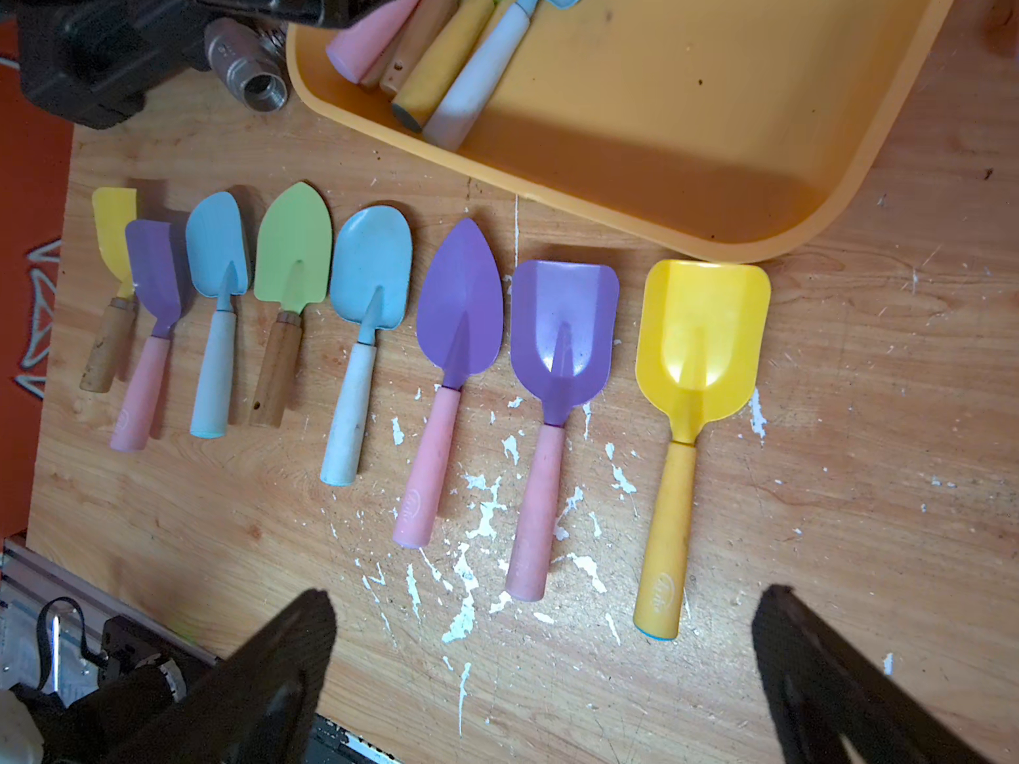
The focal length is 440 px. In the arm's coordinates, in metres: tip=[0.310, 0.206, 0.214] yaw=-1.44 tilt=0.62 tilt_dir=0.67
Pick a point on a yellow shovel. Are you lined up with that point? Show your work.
Yellow shovel: pixel (705, 309)
Where the gripper would land if it went straight down: (655, 465)
Offset right in the picture ≈ 0.031 m
Offset up in the picture ≈ 0.089 m
Picture right, in the arm's axes = (cos(yaw), sin(yaw)) = (cos(-1.44), sin(-1.44)) = (0.130, -0.991)
Picture up, in the arm's axes = (-sin(yaw), cos(yaw)) = (0.991, 0.130)
Move = offset right · picture right + offset up · picture up = 0.031 · (0.130, -0.991) + 0.089 · (0.991, 0.130) = (0.092, -0.019) m
New position = tip + move = (0.310, 0.206) + (0.092, -0.019) = (0.402, 0.187) m
Length of the move = √(0.092² + (-0.019)²) = 0.094 m
Lined up (within 0.02 m)? 0.094 ≥ 0.02, so no
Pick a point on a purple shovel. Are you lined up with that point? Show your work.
Purple shovel: pixel (565, 295)
Where the gripper would land if it went straight down: (655, 465)
Offset right in the picture ≈ -0.055 m
Offset up in the picture ≈ 0.102 m
Picture right, in the arm's axes = (cos(yaw), sin(yaw)) = (cos(-1.44), sin(-1.44)) = (0.130, -0.991)
Picture up, in the arm's axes = (-sin(yaw), cos(yaw)) = (0.991, 0.130)
Move = offset right · picture right + offset up · picture up = -0.055 · (0.130, -0.991) + 0.102 · (0.991, 0.130) = (0.094, 0.068) m
New position = tip + move = (0.310, 0.206) + (0.094, 0.068) = (0.404, 0.274) m
Length of the move = √(0.094² + 0.068²) = 0.116 m
Lined up (within 0.02 m)? 0.116 ≥ 0.02, so no
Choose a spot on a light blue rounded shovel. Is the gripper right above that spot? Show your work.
Light blue rounded shovel: pixel (372, 243)
Where the gripper would land if it went straight down: (655, 465)
Offset right in the picture ≈ -0.215 m
Offset up in the picture ≈ 0.149 m
Picture right, in the arm's axes = (cos(yaw), sin(yaw)) = (cos(-1.44), sin(-1.44)) = (0.130, -0.991)
Picture up, in the arm's axes = (-sin(yaw), cos(yaw)) = (0.991, 0.130)
Move = offset right · picture right + offset up · picture up = -0.215 · (0.130, -0.991) + 0.149 · (0.991, 0.130) = (0.120, 0.232) m
New position = tip + move = (0.310, 0.206) + (0.120, 0.232) = (0.430, 0.438) m
Length of the move = √(0.120² + 0.232²) = 0.261 m
Lined up (within 0.02 m)? 0.261 ≥ 0.02, so no
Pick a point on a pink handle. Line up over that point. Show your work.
Pink handle: pixel (416, 519)
Where the gripper would land if it went straight down: (655, 465)
Offset right in the picture ≈ -0.152 m
Offset up in the picture ≈ -0.037 m
Picture right, in the arm's axes = (cos(yaw), sin(yaw)) = (cos(-1.44), sin(-1.44)) = (0.130, -0.991)
Picture up, in the arm's axes = (-sin(yaw), cos(yaw)) = (0.991, 0.130)
Move = offset right · picture right + offset up · picture up = -0.152 · (0.130, -0.991) + (-0.037) · (0.991, 0.130) = (-0.056, 0.146) m
New position = tip + move = (0.310, 0.206) + (-0.056, 0.146) = (0.254, 0.352) m
Length of the move = √((-0.056)² + 0.146²) = 0.156 m
Lined up before the move (within 0.02 m)? 0.156 ≥ 0.02, so no
